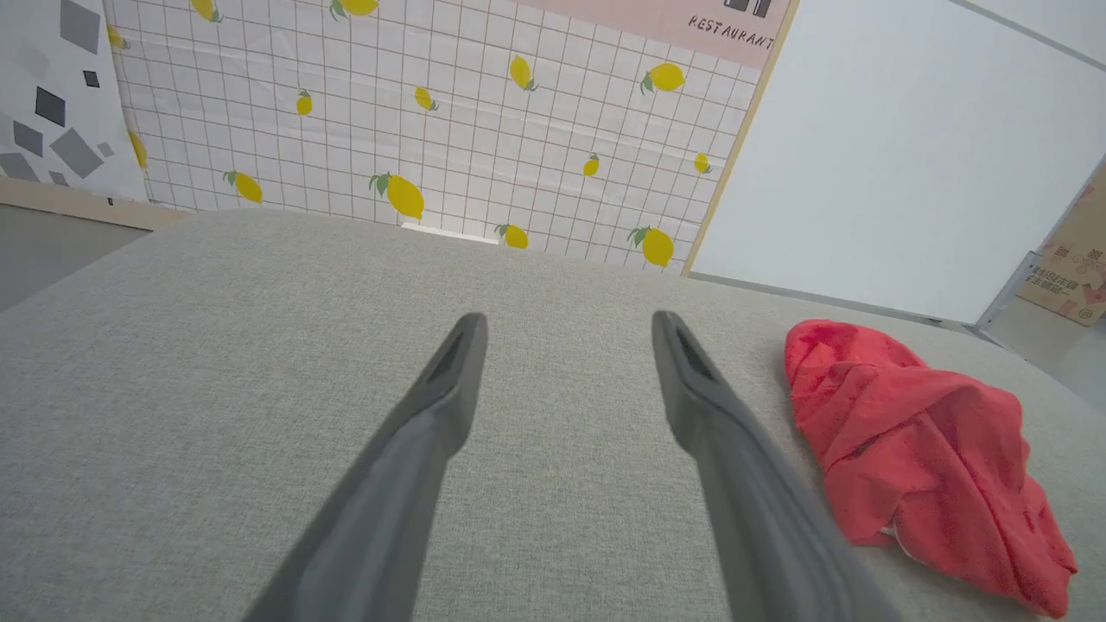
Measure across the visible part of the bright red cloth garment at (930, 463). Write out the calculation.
Actual size ≈ 9.4 cm
Endpoints: (900, 543), (964, 376)
Size in the image = √((964 − 900)² + (543 − 376)²) = 179 px
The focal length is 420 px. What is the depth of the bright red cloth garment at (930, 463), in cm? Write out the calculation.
Distance from the camera = focal length × actual size ÷ size in the image = 420 × 9.4 ÷ 179 = 22.1 cm
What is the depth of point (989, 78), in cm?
93.7
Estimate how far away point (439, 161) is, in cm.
88.6
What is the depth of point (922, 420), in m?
0.220
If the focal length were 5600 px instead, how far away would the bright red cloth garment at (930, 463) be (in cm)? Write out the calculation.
Distance from the camera = focal length × actual size ÷ size in the image = 5600 × 9.4 ÷ 179 = 294.1 cm
